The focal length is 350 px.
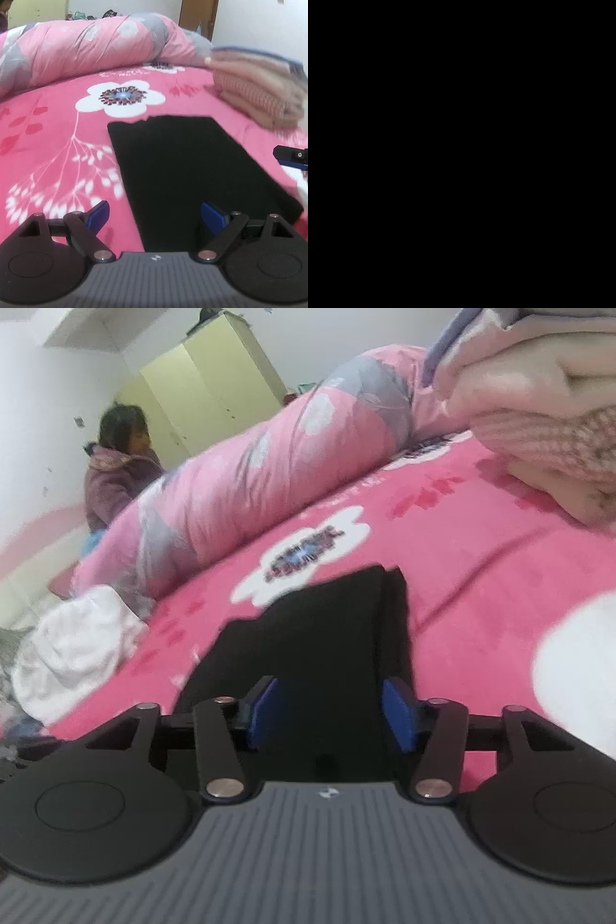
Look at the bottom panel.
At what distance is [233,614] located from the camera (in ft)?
1.61

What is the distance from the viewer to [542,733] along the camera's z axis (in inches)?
2.76

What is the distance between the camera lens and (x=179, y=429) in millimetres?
2066

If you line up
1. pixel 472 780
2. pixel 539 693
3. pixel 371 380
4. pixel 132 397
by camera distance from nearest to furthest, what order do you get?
pixel 472 780, pixel 539 693, pixel 371 380, pixel 132 397

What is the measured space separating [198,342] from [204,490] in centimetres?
186.9

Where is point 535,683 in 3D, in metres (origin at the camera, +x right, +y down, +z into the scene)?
(0.119, 0.037, 0.157)

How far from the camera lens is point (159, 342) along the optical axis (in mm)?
2056

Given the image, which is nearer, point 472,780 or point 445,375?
point 472,780

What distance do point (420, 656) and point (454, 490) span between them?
32.7cm

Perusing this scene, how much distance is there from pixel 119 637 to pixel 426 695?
60.0cm

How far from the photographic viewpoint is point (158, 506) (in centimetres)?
76.6

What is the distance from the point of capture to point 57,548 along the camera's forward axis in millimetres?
1399

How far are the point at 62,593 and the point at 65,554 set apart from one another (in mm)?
237

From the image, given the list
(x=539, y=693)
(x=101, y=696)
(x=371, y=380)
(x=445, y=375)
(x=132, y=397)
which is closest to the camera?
(x=539, y=693)

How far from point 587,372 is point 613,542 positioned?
0.430ft

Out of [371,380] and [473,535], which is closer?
[473,535]

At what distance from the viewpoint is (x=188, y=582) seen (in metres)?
0.82

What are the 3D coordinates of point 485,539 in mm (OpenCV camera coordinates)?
(169, -72, 303)

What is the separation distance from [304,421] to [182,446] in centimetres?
181.8

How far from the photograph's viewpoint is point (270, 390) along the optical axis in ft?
6.23

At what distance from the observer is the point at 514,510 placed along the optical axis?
31.8cm

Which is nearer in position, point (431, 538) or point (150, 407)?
point (431, 538)

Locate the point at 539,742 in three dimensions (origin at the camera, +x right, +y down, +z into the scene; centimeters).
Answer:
(5.6, 3.2, 6.9)
